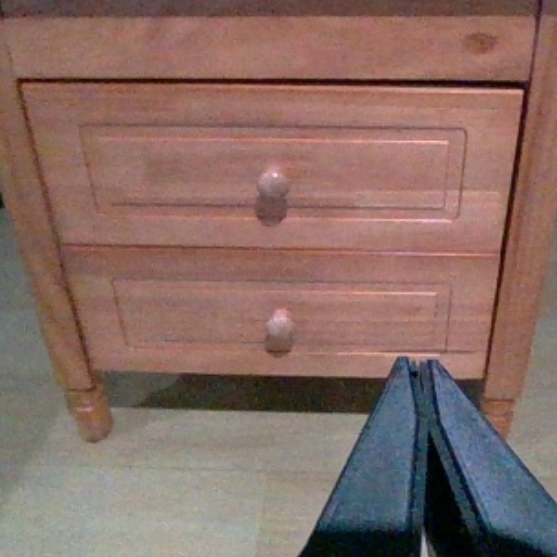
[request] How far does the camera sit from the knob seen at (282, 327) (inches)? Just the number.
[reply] 26.2
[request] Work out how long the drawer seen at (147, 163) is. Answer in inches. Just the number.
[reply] 14.9
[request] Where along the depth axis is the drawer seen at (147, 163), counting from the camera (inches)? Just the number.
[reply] 23.0
